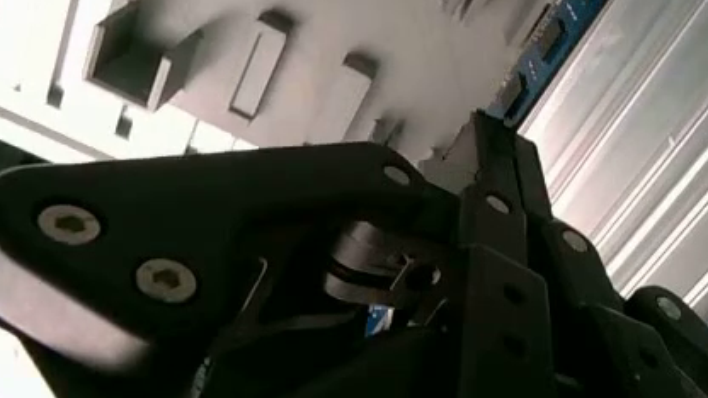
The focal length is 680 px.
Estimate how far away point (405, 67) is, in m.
0.354
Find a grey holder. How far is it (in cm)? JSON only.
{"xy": [145, 73], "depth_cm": 34.4}
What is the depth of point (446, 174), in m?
0.139
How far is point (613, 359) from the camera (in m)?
0.094
